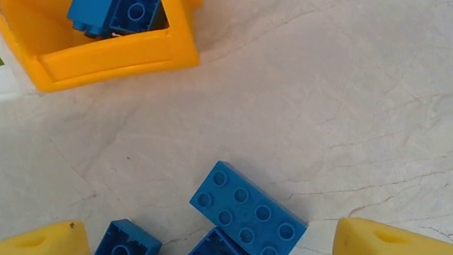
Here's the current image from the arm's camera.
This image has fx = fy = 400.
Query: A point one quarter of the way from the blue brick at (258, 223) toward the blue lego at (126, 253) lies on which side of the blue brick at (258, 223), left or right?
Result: Left
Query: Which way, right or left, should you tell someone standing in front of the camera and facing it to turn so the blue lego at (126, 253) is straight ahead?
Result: Right
